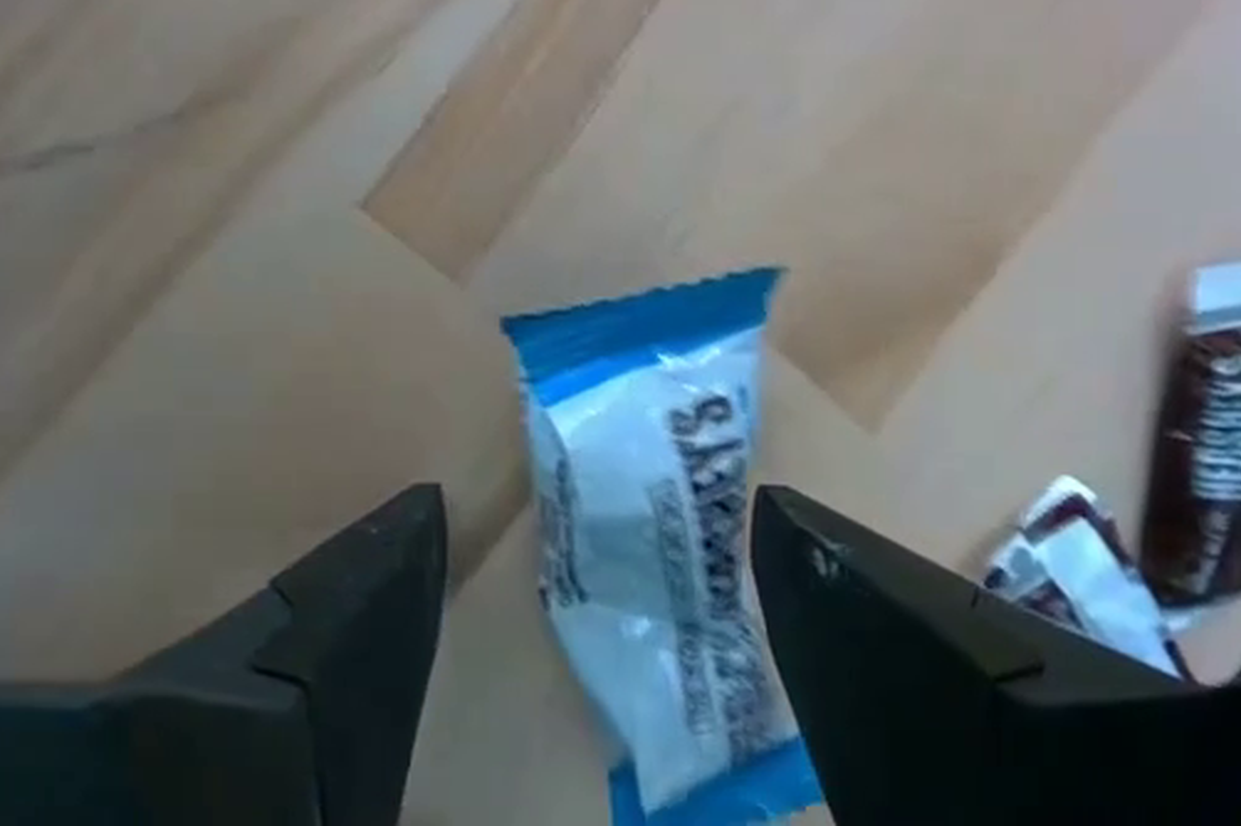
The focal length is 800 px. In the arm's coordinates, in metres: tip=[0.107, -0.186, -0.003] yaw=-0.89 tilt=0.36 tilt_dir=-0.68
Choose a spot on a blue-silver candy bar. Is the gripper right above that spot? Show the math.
Blue-silver candy bar: at (653, 552)
Where the gripper would land: (608, 527)
Gap right in the picture ≈ 0.002 m
Gap up in the picture ≈ 0.000 m
Picture right, in the arm's axes = (cos(yaw), sin(yaw)) = (cos(-0.89), sin(-0.89)) = (0.629, -0.777)
Picture up, in the arm's axes = (-sin(yaw), cos(yaw)) = (0.777, 0.629)
Move = gap right × picture right + gap up × picture up = 0.002 × (0.629, -0.777) + 0.000 × (0.777, 0.629) = (0.001, -0.002) m
New position = tip + move = (0.107, -0.186) + (0.001, -0.002) = (0.108, -0.188) m
Distance to move = √(0.001² + (-0.002)²) = 0.002 m
Lined up (within 0.02 m)? 0.002 < 0.02, so yes
